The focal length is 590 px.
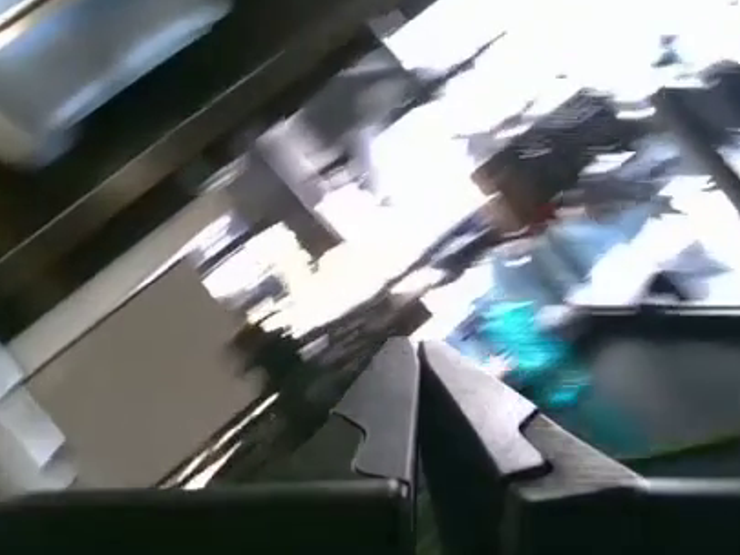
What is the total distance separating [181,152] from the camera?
3.505m

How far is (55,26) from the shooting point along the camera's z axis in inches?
107.76

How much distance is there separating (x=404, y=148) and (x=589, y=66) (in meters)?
1.111

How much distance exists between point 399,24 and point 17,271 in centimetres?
266.0

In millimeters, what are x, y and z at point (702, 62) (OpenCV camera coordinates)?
(1707, -1103, 3013)

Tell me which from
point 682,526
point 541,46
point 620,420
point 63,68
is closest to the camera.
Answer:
point 682,526

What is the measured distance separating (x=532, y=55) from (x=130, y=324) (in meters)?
2.686

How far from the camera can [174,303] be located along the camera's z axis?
126.68 inches

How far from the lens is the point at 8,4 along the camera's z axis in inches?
100.11

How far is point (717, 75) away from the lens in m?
2.984

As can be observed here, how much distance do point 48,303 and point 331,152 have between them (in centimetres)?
183.4

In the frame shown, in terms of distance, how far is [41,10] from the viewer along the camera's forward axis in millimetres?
2629

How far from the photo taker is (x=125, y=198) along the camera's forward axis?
3458 mm

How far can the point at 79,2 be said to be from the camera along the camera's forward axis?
2727mm

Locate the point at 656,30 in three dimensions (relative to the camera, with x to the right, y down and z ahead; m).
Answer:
(1.532, -1.323, 3.132)

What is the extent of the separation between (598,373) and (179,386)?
278.1cm

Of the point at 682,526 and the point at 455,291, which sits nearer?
the point at 682,526

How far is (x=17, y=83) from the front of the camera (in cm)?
282.0

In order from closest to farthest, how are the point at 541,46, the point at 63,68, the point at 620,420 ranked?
the point at 620,420 < the point at 63,68 < the point at 541,46

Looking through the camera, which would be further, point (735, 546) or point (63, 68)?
point (63, 68)

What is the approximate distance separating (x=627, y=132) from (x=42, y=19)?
2945mm

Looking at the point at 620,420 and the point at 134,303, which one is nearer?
the point at 620,420

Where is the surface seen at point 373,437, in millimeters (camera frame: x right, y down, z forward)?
(0, 18, 68)
